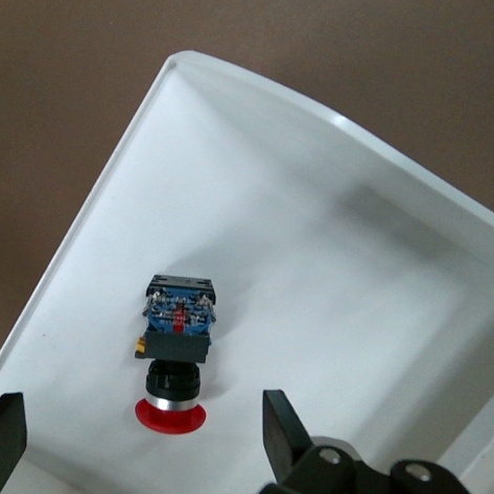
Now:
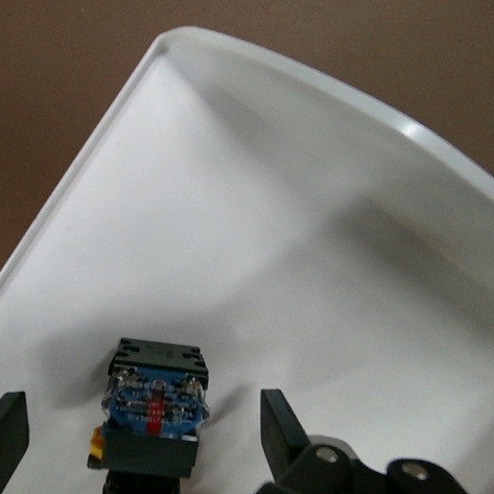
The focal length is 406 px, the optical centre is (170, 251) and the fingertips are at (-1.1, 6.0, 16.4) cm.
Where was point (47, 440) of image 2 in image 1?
[107, 341]
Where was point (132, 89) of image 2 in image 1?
[153, 96]
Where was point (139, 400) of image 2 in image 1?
[168, 310]
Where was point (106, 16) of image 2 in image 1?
[131, 25]
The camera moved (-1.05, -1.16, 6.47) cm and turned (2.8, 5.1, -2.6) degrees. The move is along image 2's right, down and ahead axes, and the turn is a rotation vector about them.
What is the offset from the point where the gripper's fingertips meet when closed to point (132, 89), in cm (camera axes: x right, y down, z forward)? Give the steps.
Match in image 1: (153, 96)
Lens distortion: small
With the camera's turn undone = (153, 96) rotated by (-2.8, -5.1, 2.6) degrees = (124, 116)
Parallax in y = 116 - 89 = 27 px
Pixels from centre = 116 - 251 = -135 px
Depth = (focal length · move down - pixels from centre · move ahead) / parallax = (406 · (-1.16) - (-135) · 6.47) / 27 = (-470.96 - (-873.45)) / 27 = 402.49 / 27 = 14.9 cm
Right of the camera = (x - centre x) · depth / focal length = (132 - 170) · 14.9 / 406 = -1.4 cm
Down from the camera = (y - centre y) · depth / focal length = (89 - 251) · 14.9 / 406 = -5.9 cm
From the fingertips = (right, down, depth) - fingertips = (-1.4, -5.9, 14.9) - (-1.1, 6.0, 16.4) = (-0.3, -11.9, -1.5) cm
Would the fingertips close on that exact spot? no
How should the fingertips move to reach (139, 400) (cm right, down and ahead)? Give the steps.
Match in image 1: (168, 310)
Lens distortion: small
With the camera's turn undone = (168, 310) rotated by (-2.8, -5.1, 2.6) degrees = (128, 330)
Parallax in y = 330 - 400 = -70 px
Pixels from centre = 330 - 251 = 79 px
Depth = (focal length · move down - pixels from centre · move ahead) / parallax = (406 · (-1.16) - 79 · 6.47) / (-70) = (-470.96 - 511.13) / (-70) = -982.09 / (-70) = 14.0 cm
Right of the camera = (x - centre x) · depth / focal length = (139 - 170) · 14.0 / 406 = -1.1 cm
Down from the camera = (y - centre y) · depth / focal length = (400 - 251) · 14.0 / 406 = 5.1 cm
From the fingertips = (right, down, depth) - fingertips = (-1.1, 5.1, 14.0) - (-1.1, 6.0, 16.4) = (0.0, -0.9, -2.4) cm
Would the fingertips close on that exact spot? maybe
